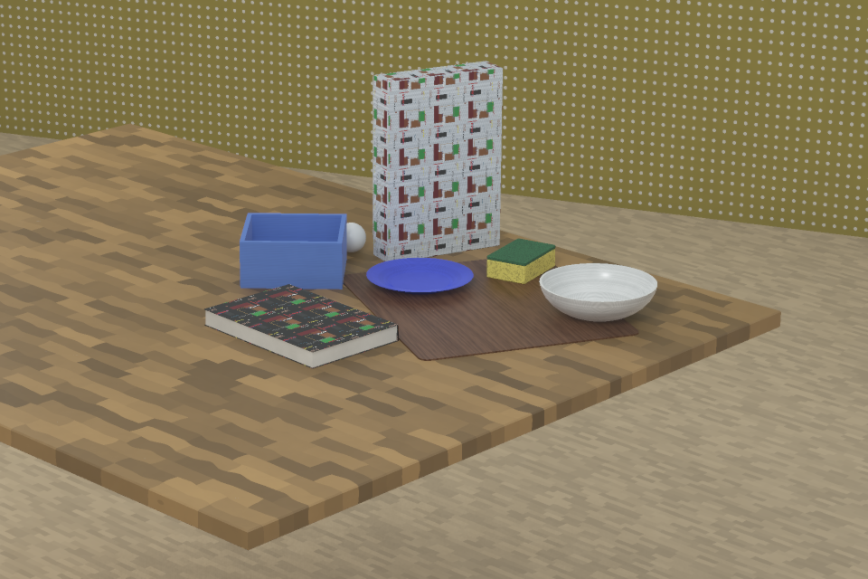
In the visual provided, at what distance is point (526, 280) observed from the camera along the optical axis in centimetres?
392.5

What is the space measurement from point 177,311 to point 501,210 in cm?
331.5

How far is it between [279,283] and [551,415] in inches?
25.05

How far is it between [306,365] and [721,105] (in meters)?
3.492

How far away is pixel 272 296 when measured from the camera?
3.790 m

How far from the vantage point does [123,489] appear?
3.205 metres

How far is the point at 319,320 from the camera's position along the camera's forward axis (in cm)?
368.8

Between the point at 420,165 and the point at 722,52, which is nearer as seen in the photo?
the point at 420,165

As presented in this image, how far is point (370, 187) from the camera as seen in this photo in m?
7.250

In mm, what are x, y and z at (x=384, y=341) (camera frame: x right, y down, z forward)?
(-73, 77, 3666)

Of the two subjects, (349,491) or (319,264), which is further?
(319,264)

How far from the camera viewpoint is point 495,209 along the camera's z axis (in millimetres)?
4092

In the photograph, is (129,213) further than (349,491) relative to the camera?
Yes

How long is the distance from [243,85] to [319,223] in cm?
345.1

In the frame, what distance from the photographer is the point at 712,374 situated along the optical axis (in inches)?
229.96

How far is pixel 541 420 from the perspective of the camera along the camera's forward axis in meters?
3.436

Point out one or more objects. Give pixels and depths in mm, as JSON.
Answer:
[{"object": "ball", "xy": [354, 237], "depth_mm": 4050}, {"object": "book", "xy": [301, 326], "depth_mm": 3665}]

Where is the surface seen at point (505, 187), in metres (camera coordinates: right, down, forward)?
(0.210, -0.297, 7.196)
